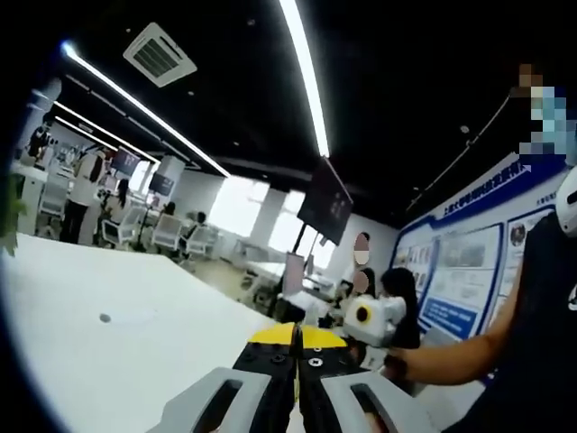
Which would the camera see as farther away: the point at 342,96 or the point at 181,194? The point at 181,194
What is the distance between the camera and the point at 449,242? About 1.80 metres
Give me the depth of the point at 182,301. About 0.65 metres
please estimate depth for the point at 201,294 About 0.81 metres
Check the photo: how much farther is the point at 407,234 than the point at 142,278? About 2.98 metres
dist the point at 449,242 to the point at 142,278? About 2.80 metres
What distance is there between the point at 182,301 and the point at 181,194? About 6.41 metres
